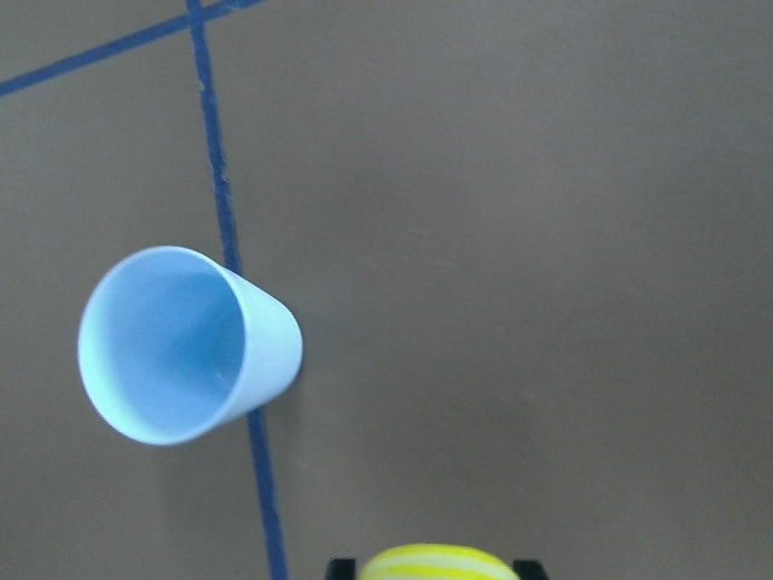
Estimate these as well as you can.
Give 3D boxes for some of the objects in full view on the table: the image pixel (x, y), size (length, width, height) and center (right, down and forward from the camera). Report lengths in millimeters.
1. light blue plastic cup: [175, 346], [78, 73, 84], [-82, 27, 268] mm

